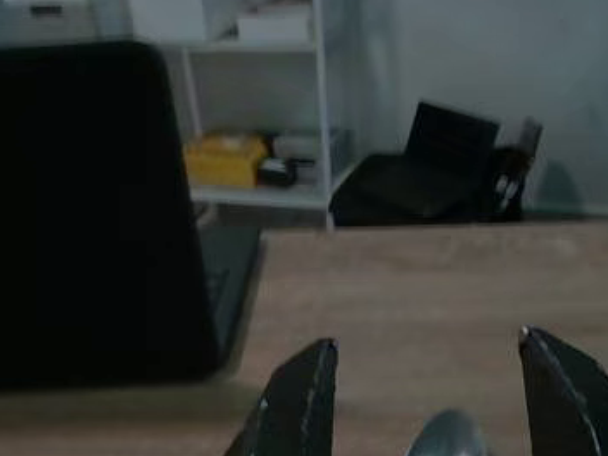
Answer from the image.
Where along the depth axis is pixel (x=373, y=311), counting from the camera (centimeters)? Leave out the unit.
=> 45.8
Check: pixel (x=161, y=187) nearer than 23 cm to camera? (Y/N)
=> N
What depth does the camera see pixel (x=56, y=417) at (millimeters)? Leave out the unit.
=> 395
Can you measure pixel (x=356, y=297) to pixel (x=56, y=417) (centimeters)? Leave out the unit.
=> 19.6
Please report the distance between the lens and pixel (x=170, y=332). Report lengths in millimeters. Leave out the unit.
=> 391
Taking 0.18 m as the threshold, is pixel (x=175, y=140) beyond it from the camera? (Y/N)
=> Y
